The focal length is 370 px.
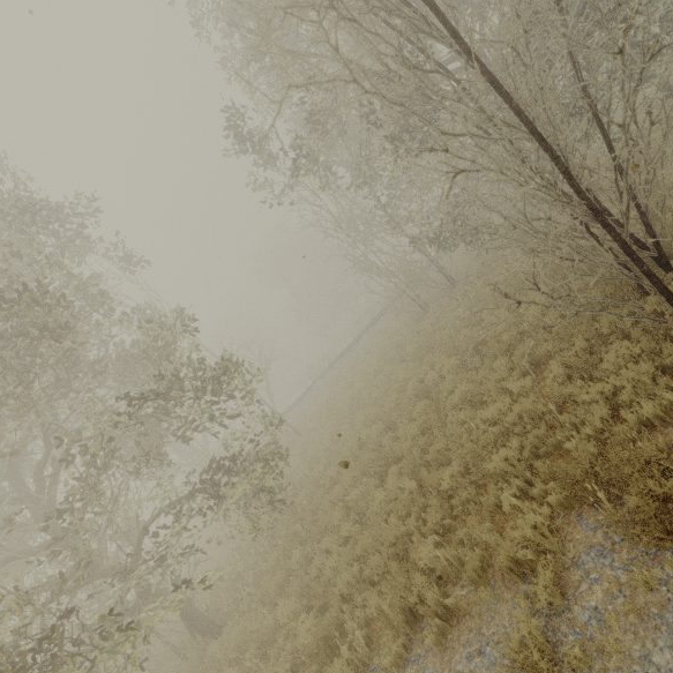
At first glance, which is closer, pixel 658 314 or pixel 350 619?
pixel 658 314

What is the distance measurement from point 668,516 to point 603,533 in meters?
0.89

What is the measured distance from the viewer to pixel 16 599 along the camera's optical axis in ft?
19.1

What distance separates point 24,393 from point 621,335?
38.4 feet

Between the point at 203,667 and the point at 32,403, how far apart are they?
24.3 feet

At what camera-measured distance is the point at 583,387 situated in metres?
6.15

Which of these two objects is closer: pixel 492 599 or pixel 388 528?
pixel 492 599

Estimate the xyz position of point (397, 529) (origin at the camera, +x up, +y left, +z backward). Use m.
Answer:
(-3.76, -1.21, -7.22)

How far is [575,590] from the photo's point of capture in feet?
13.2

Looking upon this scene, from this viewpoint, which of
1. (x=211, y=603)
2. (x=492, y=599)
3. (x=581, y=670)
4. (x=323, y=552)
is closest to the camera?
(x=581, y=670)

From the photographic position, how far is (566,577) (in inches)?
166

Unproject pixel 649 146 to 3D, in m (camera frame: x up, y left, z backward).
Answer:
(2.80, -4.61, -5.24)

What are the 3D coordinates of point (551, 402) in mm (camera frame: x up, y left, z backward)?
(-1201, -3921, -6617)

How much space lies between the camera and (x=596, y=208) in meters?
4.83

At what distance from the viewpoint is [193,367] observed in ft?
29.3

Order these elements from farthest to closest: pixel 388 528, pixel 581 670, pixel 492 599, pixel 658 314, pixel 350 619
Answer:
pixel 388 528 > pixel 350 619 > pixel 658 314 > pixel 492 599 > pixel 581 670

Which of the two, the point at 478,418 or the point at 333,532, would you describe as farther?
the point at 333,532

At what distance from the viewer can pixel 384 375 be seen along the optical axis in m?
17.3

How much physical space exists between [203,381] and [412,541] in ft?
19.2

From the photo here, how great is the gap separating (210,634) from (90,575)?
3727 mm

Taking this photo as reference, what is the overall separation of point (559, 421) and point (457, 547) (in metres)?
2.68

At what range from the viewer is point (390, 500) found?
8442mm

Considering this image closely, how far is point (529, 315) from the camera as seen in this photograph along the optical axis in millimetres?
9621
